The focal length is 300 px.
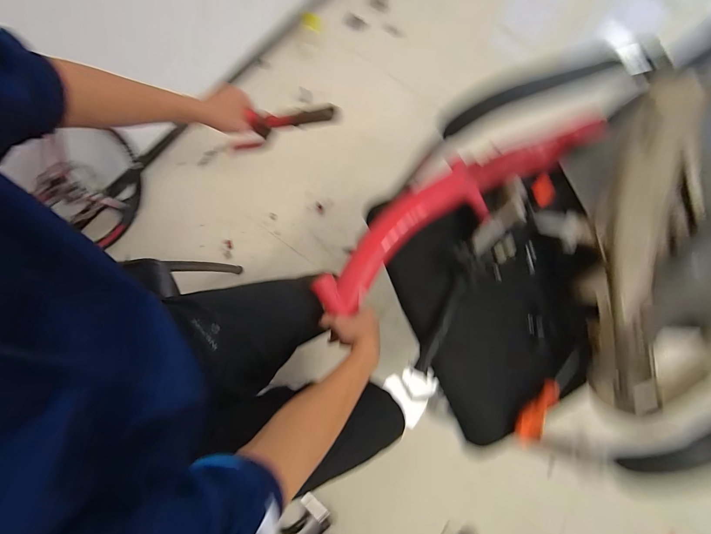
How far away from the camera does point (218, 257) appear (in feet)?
3.19

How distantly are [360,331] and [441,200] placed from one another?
269 mm

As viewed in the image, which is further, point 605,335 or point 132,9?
point 132,9

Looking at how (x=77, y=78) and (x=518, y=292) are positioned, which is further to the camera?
(x=518, y=292)

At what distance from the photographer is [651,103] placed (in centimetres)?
47.0

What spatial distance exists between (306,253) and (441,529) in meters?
0.93

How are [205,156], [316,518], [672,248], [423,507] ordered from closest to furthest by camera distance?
1. [672,248]
2. [316,518]
3. [423,507]
4. [205,156]

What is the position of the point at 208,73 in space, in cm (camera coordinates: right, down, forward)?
(-41.7, -54.8, 85.5)

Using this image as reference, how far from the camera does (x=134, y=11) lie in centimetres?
70.3

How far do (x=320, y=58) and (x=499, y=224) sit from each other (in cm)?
107.0

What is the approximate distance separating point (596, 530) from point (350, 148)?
54.42 inches

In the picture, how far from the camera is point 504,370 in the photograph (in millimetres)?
558

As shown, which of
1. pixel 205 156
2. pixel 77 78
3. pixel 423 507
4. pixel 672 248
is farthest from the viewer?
pixel 205 156

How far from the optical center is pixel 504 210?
1.664ft

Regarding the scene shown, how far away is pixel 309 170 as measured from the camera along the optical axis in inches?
41.24

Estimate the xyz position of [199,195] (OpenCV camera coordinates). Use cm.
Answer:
(-51.9, -23.7, 100.7)

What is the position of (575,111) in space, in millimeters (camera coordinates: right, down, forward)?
(349, -246, 478)

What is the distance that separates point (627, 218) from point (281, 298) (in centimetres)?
58.1

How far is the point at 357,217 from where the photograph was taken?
1.03 m

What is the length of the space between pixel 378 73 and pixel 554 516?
1.59m

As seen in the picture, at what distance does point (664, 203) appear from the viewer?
1.462ft

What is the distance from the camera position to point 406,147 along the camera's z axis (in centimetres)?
103.4

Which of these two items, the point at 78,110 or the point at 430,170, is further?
the point at 430,170
